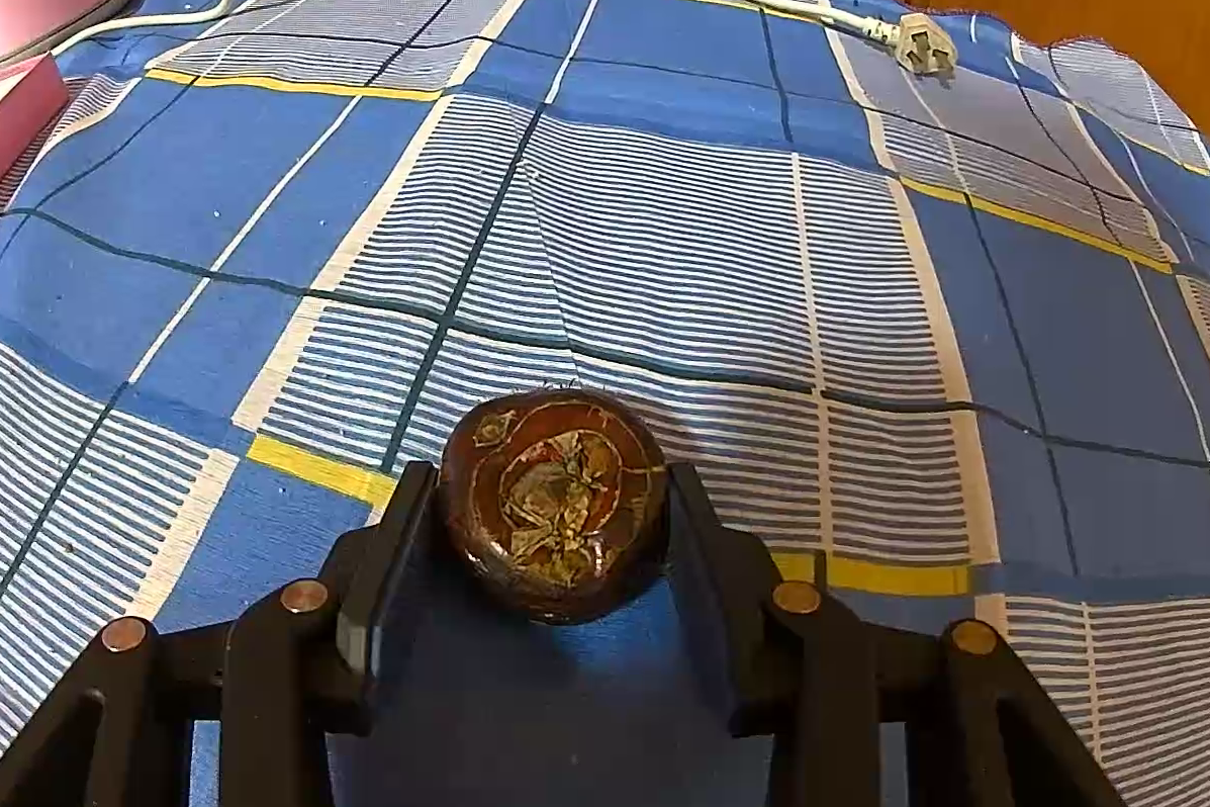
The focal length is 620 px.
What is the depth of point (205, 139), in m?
0.214
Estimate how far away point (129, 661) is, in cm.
5.7
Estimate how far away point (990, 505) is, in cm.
11.8
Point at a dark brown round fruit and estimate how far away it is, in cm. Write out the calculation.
Pixel: (558, 503)
Edges: (438, 506), (667, 506)
Size in the image = 667 - 438 = 229 px
Real size: about 4.0 cm
Distance from the camera = focal length * real size / size in the image = 620 * 4.0 / 229 = 10.8 cm
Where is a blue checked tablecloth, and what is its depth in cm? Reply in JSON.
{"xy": [664, 235], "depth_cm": 18.0}
